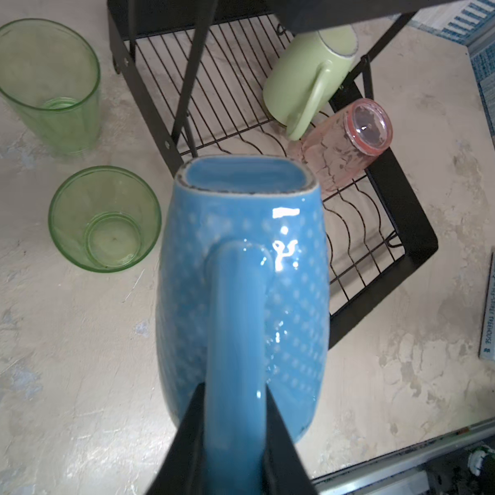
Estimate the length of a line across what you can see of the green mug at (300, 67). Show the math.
True span ≈ 7.6 cm
Edge pixels: (281, 54), (334, 92)
Span in the image = √((334 − 281)² + (92 − 54)²) = 65 px
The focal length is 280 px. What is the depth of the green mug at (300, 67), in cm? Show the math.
Distance from the camera = focal length × true span / span in the image = 280 × 7.6 / 65 = 32.7 cm
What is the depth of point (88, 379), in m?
0.271
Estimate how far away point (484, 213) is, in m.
0.539
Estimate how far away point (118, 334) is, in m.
0.288
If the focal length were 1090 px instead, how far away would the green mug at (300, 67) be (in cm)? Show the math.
Distance from the camera = focal length × true span / span in the image = 1090 × 7.6 / 65 = 127.4 cm
